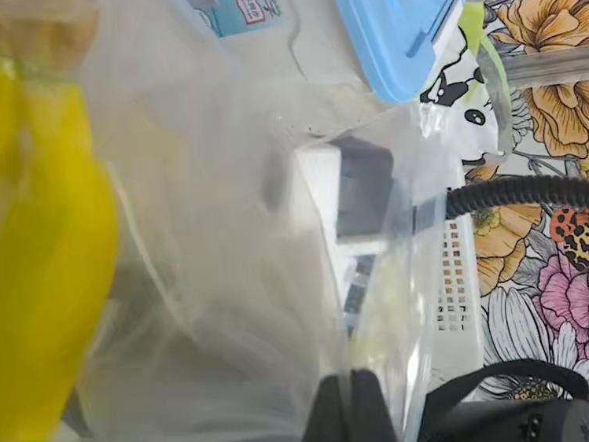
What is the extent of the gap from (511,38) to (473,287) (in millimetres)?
428

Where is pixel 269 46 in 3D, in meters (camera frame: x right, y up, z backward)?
(-0.018, 0.120, -0.373)

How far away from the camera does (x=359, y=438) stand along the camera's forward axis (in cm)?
8.4

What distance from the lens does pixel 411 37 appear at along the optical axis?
1.159 ft

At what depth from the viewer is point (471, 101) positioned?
2.193ft

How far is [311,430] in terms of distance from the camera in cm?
8.6

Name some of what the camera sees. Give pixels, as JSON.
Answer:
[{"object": "clear zip-top bag", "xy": [204, 222]}]

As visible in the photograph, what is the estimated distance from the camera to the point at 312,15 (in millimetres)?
333

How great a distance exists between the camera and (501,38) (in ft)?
2.735

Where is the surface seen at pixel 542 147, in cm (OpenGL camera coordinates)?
(42.2, 11.6, -85.1)

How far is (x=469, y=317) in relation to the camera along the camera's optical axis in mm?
656

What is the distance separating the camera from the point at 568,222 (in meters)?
0.806

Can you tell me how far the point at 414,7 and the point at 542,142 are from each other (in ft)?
1.965
